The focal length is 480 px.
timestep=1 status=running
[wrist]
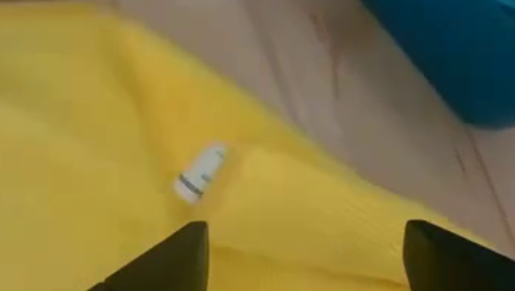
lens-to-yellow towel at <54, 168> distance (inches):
7.0
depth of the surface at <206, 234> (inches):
3.8
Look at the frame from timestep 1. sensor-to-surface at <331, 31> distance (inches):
8.0
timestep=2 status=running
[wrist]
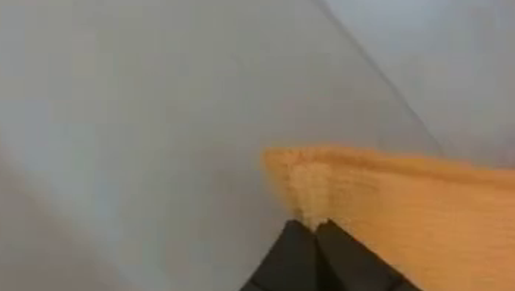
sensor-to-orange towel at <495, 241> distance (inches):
4.6
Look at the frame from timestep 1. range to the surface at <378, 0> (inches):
7.5
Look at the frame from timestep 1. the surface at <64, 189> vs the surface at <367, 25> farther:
surface at <367, 25>
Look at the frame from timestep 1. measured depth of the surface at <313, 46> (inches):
7.9
